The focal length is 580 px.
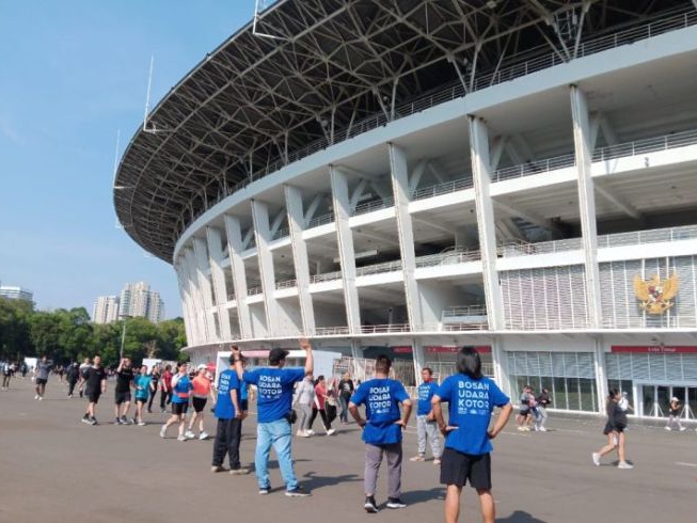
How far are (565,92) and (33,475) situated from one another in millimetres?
25459

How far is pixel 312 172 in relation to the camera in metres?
36.9

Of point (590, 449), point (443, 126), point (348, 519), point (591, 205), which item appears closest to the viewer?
point (348, 519)

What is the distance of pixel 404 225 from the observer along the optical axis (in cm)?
3189

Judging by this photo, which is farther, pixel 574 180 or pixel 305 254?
pixel 305 254

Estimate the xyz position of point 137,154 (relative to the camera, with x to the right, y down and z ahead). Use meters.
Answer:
(-17.16, -8.72, 47.51)

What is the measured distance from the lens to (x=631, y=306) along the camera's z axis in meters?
24.8

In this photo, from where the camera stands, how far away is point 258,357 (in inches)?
1540

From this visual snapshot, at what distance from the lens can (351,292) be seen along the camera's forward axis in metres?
35.1

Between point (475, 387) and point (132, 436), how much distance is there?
9915mm

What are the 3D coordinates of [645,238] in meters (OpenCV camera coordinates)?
(13.14, -1.02, 25.26)

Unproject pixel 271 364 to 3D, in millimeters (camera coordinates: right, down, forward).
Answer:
(-978, 1311, 7394)

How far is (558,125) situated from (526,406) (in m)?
17.6

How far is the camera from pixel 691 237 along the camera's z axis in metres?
24.2

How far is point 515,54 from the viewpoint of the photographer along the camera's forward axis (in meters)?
27.8

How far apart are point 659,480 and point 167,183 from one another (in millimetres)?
48501

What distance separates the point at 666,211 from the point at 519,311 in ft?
34.0

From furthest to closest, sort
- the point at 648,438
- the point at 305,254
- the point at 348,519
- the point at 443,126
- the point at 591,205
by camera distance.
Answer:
the point at 305,254, the point at 443,126, the point at 591,205, the point at 648,438, the point at 348,519

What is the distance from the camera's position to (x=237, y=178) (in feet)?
163

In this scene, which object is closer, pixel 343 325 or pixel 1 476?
pixel 1 476

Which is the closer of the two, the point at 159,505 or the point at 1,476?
the point at 159,505

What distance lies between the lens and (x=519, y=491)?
779 cm

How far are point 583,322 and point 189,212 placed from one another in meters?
44.4
